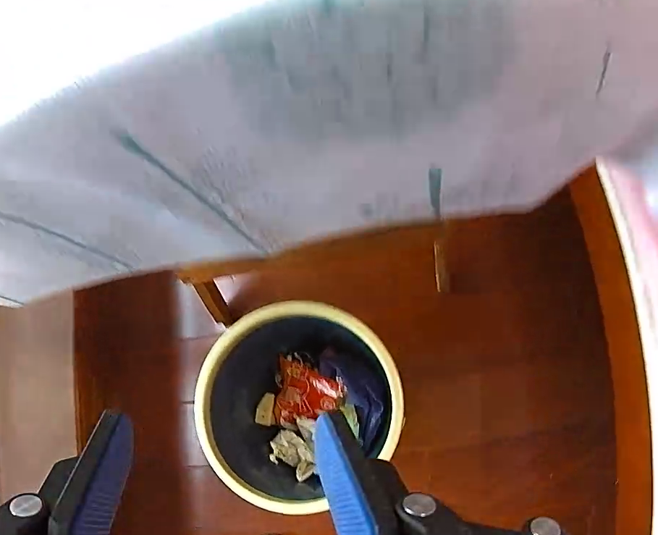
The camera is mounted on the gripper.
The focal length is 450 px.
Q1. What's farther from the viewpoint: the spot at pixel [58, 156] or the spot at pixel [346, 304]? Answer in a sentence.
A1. The spot at pixel [346, 304] is deeper.

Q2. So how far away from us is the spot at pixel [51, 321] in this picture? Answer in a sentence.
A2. The depth is 0.642 m.

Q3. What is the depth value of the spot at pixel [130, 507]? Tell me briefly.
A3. Roughly 0.719 m.

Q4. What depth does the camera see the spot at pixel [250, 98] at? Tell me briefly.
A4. About 0.122 m.

